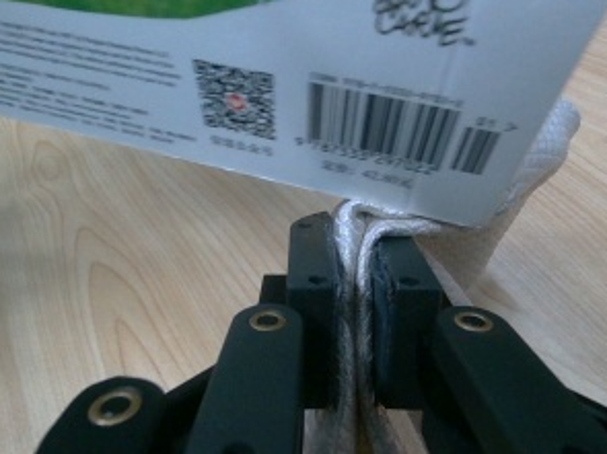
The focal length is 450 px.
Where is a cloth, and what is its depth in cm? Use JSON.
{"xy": [455, 247], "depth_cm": 11.1}
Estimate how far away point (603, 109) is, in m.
0.214
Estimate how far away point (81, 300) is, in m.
0.208
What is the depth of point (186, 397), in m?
0.066
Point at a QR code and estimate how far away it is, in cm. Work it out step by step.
Pixel: (235, 89)
Edges: (200, 93), (273, 107)
Size in pixels = sqrt((273 - 200)**2 + (107 - 93)**2) = 74 px
Actual size ~ 1.4 cm
Depth = focal length * actual size / size in pixels = 450 * 1.4 / 74 = 8.5 cm
